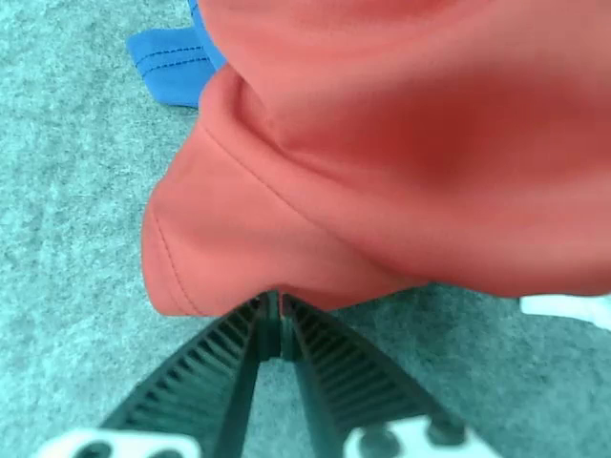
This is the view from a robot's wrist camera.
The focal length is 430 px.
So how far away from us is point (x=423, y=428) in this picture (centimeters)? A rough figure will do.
8 centimeters
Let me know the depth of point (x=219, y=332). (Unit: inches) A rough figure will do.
4 inches
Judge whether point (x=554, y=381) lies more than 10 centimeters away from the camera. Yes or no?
Yes
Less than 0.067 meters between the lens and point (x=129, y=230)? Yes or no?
No
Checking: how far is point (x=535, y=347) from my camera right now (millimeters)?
152 millimeters
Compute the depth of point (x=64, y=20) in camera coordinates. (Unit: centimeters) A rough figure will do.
19 centimeters
